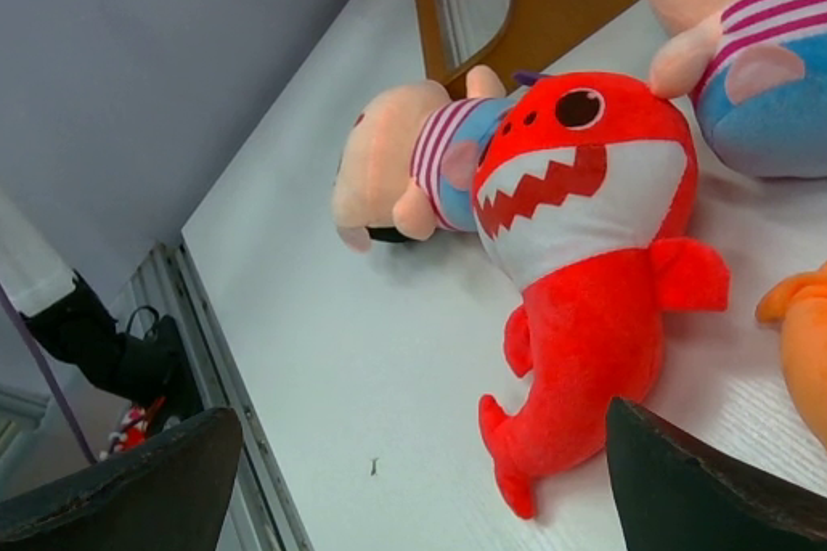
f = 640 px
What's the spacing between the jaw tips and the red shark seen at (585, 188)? approx 6.8 in
